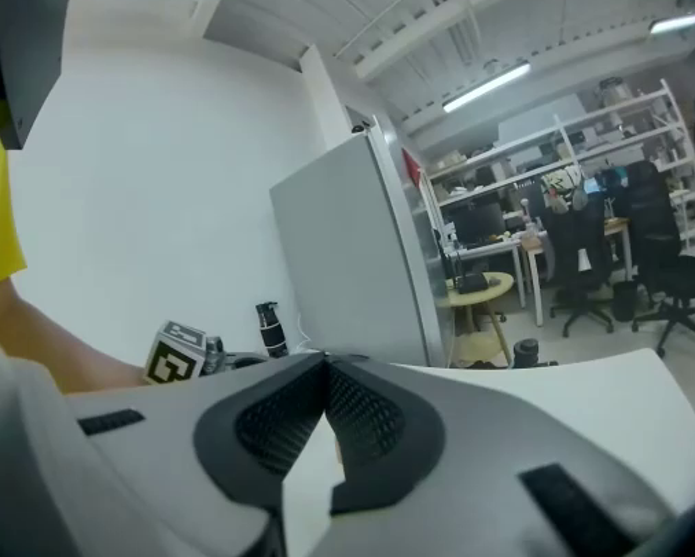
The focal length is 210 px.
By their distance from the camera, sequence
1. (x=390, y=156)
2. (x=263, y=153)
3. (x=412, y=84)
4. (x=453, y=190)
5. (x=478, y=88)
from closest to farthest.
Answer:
(x=390, y=156) → (x=263, y=153) → (x=478, y=88) → (x=412, y=84) → (x=453, y=190)

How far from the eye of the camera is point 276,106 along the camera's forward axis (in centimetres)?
103.6

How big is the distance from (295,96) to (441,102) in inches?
98.29

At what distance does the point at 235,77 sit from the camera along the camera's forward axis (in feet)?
2.670

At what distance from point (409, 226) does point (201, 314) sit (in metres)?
0.790

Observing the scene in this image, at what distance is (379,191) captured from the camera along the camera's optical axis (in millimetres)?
604

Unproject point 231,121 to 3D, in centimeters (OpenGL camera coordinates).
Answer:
(-60.2, 81.8, -80.5)

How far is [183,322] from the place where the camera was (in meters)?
0.623

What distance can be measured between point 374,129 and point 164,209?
81.7 cm

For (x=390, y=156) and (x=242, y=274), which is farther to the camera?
(x=242, y=274)

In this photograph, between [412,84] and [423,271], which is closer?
[423,271]

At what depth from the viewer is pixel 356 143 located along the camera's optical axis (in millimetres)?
596

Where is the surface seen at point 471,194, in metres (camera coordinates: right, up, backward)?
(1.750, 1.110, -2.548)

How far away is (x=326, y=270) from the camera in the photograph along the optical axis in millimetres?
771

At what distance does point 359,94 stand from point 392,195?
1.619 meters

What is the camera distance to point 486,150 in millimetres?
2326

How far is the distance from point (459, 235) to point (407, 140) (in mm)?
1732

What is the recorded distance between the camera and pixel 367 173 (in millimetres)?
607

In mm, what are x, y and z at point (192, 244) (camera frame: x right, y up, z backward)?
(-598, 121, -671)

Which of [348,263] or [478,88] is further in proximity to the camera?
[478,88]

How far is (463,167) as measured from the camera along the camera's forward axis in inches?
99.26

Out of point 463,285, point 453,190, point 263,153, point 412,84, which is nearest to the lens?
point 263,153

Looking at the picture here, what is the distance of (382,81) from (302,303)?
8.576 feet
